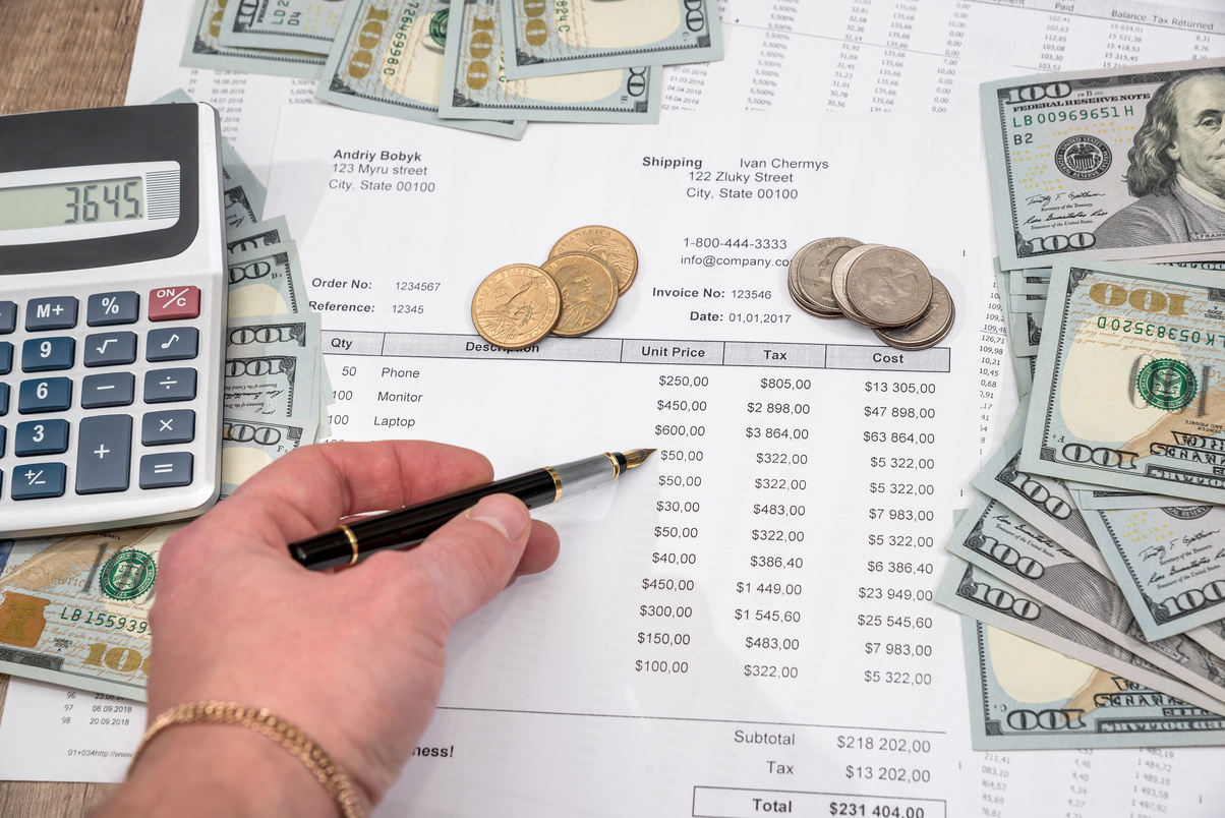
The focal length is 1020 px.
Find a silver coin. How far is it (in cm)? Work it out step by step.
Position in the image: (888, 287)
Endpoints: (847, 271), (930, 301)
Size in pixels = √((930 − 847)² + (301 − 271)²) = 88 px
Real size ≈ 2.6 cm
Distance from the camera = focal length × real size ÷ size in pixels = 1020 × 2.6 ÷ 88 = 30.1 cm
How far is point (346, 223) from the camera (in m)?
0.329
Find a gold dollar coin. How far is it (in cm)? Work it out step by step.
Position in the image: (602, 251)
Endpoints: (566, 234), (637, 267)
Size in pixels = √((637 − 566)² + (267 − 234)²) = 78 px
Real size ≈ 2.5 cm
Distance from the camera = focal length × real size ÷ size in pixels = 1020 × 2.5 ÷ 78 = 32.7 cm
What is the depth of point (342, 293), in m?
0.321
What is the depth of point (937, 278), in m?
0.311
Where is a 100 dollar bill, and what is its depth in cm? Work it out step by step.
Position in the image: (257, 445)
Endpoints: (222, 463), (312, 420)
Size in pixels = √((312 − 222)² + (463 − 420)²) = 100 px
Real size ≈ 3.0 cm
Distance from the camera = focal length × real size ÷ size in pixels = 1020 × 3.0 ÷ 100 = 30.6 cm
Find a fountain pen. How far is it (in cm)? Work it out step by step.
Position in the image: (458, 503)
Endpoints: (294, 559), (652, 451)
Size in pixels = √((652 − 294)² + (559 − 451)²) = 374 px
Real size ≈ 9.3 cm
Distance from the camera = focal length × real size ÷ size in pixels = 1020 × 9.3 ÷ 374 = 25.4 cm
